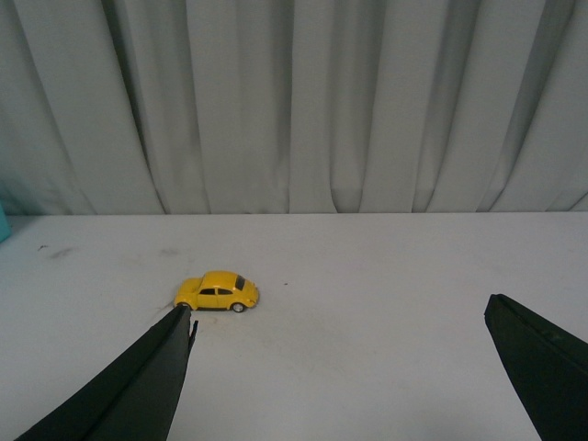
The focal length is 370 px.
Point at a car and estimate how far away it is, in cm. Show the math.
Location: (221, 289)
Edge pixels: (179, 287), (258, 293)
Size in pixels = √((258 - 179)² + (293 - 287)²) = 79 px
True size ≈ 10.0 cm
Depth = focal length × true size / size in pixels = 370 × 10.0 / 79 = 46.8 cm
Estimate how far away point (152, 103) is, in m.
0.54
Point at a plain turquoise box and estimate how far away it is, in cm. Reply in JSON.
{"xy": [5, 229], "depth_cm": 61.9}
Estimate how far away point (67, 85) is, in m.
0.52
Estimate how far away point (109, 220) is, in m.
0.69
